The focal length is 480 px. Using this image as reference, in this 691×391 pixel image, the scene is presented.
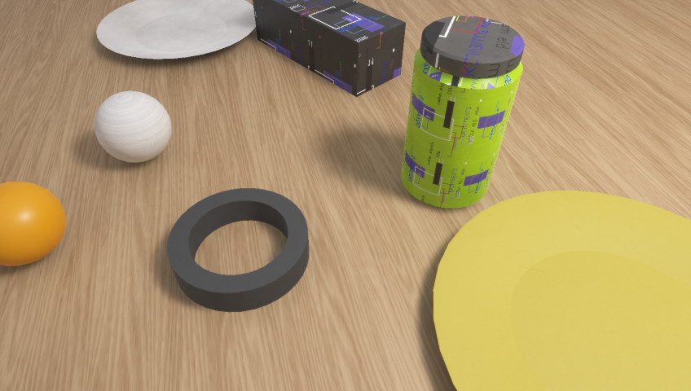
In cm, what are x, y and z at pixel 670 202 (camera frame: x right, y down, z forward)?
(29.4, 0.6, 43.5)

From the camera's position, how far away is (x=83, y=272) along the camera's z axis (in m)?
0.373

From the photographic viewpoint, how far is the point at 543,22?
2.325 feet

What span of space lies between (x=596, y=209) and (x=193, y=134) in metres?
0.391

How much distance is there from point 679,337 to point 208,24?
0.651m

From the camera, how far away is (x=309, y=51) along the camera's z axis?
58.2 cm

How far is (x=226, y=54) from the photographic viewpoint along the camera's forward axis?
2.065ft

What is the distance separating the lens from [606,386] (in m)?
0.307

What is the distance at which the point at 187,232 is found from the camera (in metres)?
0.372

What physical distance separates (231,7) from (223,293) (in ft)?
1.689

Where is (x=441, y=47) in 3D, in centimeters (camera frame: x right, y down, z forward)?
(6.7, -10.4, 33.9)

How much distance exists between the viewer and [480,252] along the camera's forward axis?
1.226 ft

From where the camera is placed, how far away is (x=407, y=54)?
2.075ft

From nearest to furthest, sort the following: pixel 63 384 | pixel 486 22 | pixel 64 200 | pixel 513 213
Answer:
pixel 63 384
pixel 486 22
pixel 513 213
pixel 64 200

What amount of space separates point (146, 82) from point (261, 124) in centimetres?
17.0

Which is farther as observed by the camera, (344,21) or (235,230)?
(344,21)

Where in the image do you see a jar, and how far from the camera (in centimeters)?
[459,108], 35.0 centimeters

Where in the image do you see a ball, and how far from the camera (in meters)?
(133, 126), 0.424 meters

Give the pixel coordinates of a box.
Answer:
(334, 40)

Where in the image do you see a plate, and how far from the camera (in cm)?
(175,27), 67.7 cm

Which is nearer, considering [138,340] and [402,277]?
[138,340]
